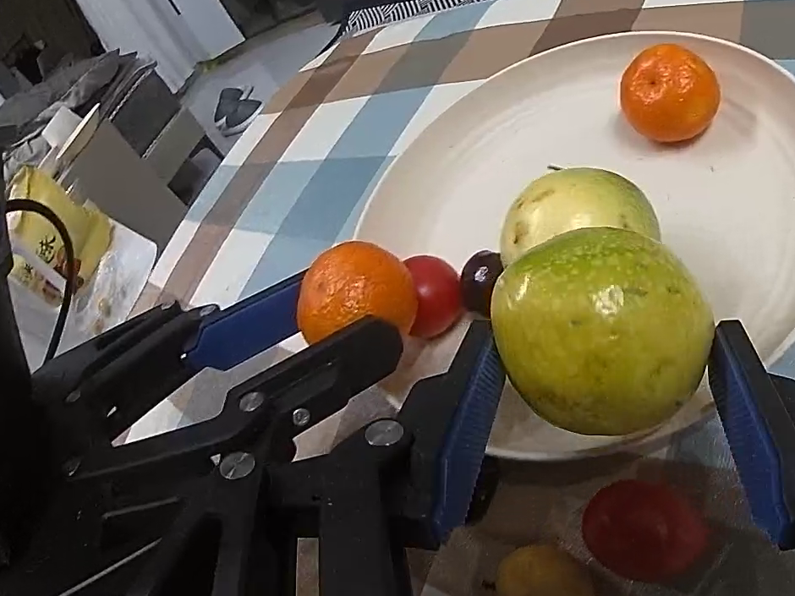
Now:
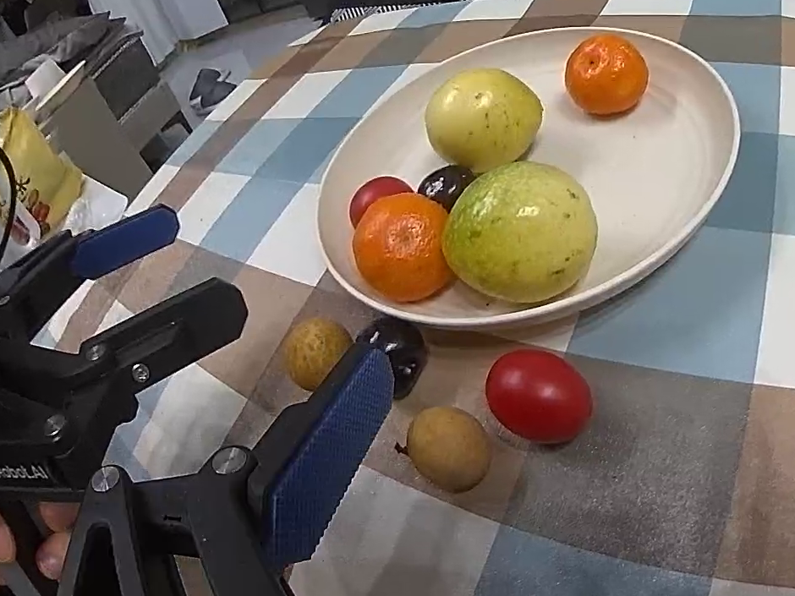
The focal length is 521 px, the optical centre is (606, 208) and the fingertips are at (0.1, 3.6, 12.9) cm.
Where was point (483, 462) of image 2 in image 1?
out of view
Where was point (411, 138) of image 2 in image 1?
[446, 184]
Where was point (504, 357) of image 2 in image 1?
[604, 490]
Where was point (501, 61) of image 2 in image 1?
[540, 83]
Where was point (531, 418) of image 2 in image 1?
[643, 563]
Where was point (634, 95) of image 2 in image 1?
[706, 118]
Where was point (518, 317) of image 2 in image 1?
[621, 440]
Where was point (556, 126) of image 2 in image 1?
[616, 161]
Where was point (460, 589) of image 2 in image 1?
out of view
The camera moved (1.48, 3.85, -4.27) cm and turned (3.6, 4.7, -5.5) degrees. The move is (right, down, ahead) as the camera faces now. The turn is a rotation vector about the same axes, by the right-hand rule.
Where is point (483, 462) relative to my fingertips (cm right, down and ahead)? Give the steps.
Match in image 1: out of view, so can't triangulate
Estimated depth ≈ 15.8 cm
Right of the camera ≈ -4.2 cm
Down from the camera ≈ 8.6 cm
From the fingertips = (right, down, depth) - fingertips = (-4.2, 8.6, 15.8) - (0.1, 3.6, 12.9) = (-4.3, 5.0, 2.9) cm
Between the fingers? no
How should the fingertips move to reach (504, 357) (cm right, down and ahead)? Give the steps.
Match in image 1: (604, 490)
Lens distortion: too large to triangulate
Estimated depth ≈ 16.8 cm
Right of the camera ≈ -3.4 cm
Down from the camera ≈ 5.0 cm
From the fingertips = (right, down, depth) - fingertips = (-3.4, 5.0, 16.8) - (0.1, 3.6, 12.9) = (-3.5, 1.4, 3.9) cm
Between the fingers? no
